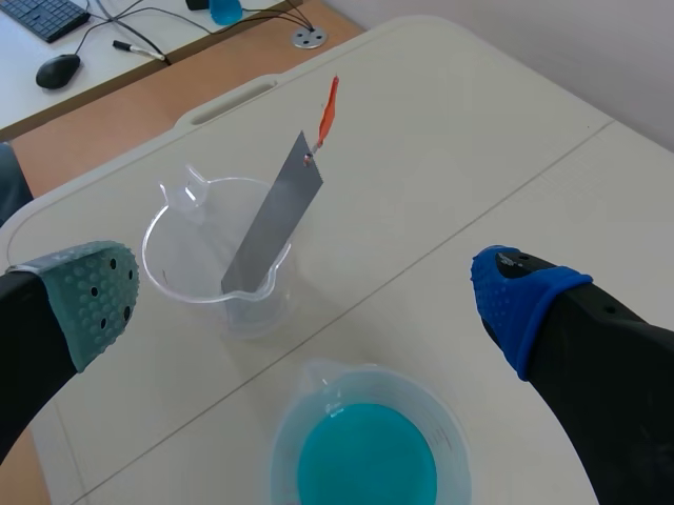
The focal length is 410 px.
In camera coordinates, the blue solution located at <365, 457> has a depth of 9.6 inches.
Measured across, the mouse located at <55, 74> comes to 2.2 inches.
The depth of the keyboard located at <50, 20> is 35.6 inches.
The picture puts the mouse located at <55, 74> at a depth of 31.4 inches.
